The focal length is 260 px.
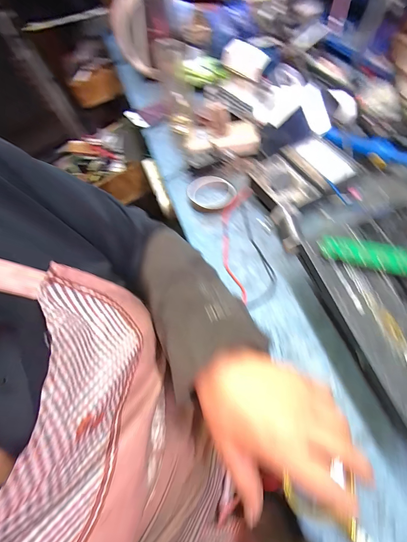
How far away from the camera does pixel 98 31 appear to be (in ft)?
4.015

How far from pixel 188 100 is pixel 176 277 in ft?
2.055

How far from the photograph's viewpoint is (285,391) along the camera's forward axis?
215 millimetres

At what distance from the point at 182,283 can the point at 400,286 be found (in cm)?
24.9

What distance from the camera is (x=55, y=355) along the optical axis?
0.580 feet

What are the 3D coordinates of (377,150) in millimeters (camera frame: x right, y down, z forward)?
(333, -225, 481)

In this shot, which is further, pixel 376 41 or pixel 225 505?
pixel 376 41

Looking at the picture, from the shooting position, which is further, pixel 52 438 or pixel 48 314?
pixel 48 314

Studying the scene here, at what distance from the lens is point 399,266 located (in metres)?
0.282

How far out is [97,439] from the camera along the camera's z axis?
0.705 ft

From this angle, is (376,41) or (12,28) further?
(12,28)

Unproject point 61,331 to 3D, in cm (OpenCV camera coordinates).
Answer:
(-10.0, 4.5, 19.1)

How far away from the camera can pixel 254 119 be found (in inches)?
22.85

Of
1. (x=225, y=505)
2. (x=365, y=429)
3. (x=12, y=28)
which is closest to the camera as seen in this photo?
(x=365, y=429)

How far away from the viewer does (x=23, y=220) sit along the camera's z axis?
0.215 meters

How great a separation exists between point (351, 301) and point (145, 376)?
24.4 cm

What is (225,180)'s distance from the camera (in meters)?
0.522

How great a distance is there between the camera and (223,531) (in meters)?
0.363

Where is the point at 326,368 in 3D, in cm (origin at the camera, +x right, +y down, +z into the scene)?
(15.6, 12.5, 30.1)

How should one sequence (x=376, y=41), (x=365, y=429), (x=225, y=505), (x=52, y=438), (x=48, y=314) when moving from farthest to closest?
(x=376, y=41), (x=225, y=505), (x=365, y=429), (x=48, y=314), (x=52, y=438)

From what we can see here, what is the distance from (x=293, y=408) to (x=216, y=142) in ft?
1.748

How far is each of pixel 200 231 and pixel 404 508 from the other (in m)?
0.444

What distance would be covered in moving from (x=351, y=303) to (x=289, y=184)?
0.257 meters
